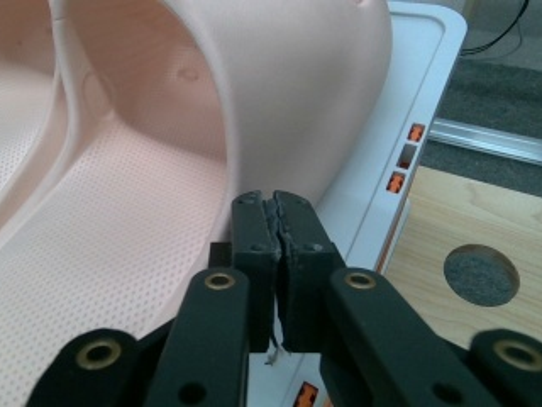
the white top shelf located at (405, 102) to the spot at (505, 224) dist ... 201 mm
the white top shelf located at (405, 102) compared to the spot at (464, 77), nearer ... the white top shelf located at (405, 102)
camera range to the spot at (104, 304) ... 131 mm
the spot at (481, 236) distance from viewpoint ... 308 mm
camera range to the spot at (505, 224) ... 311 mm
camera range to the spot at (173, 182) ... 158 mm
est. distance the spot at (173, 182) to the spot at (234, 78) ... 79 mm
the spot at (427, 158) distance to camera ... 1141 mm
